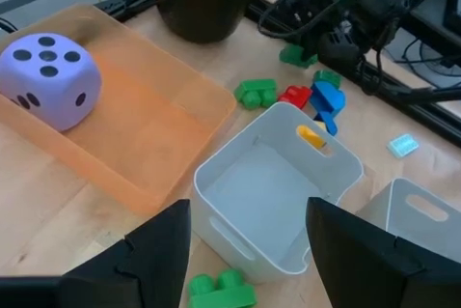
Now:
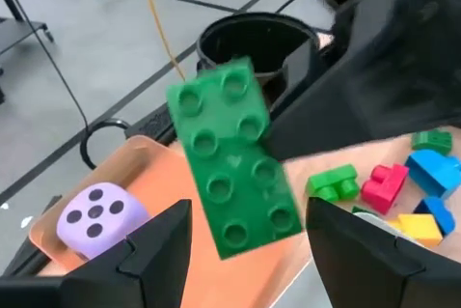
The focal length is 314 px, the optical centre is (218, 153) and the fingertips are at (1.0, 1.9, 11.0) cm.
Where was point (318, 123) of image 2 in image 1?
out of view
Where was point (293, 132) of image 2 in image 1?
out of view
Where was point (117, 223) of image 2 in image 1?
[73, 70]
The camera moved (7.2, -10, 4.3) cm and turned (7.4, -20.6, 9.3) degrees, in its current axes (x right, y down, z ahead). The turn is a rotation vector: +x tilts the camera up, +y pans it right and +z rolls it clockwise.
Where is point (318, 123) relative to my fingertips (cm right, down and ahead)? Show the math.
In image 1: out of view, so can't triangulate
Depth by eye ~ 10.9 cm
Right of the camera = (x - centre x) * depth / focal length = (318 - 218) * 10.9 / 314 = 3.5 cm
Down from the camera = (y - centre y) * depth / focal length = (123 - 153) * 10.9 / 314 = -1.0 cm
Offset = (right, down, depth) - fingertips = (3.5, -1.0, 10.9) - (1.0, 1.9, 11.0) = (2.5, -2.9, -0.1) cm
Between the fingers? no
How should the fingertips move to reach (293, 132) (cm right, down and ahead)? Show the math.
In image 1: out of view, so can't triangulate
Depth by eye ~ 10.7 cm
Right of the camera = (x - centre x) * depth / focal length = (293 - 218) * 10.7 / 314 = 2.6 cm
Down from the camera = (y - centre y) * depth / focal length = (132 - 153) * 10.7 / 314 = -0.7 cm
Offset = (right, down, depth) - fingertips = (2.6, -0.7, 10.7) - (1.0, 1.9, 11.0) = (1.6, -2.6, -0.3) cm
Between the fingers? no
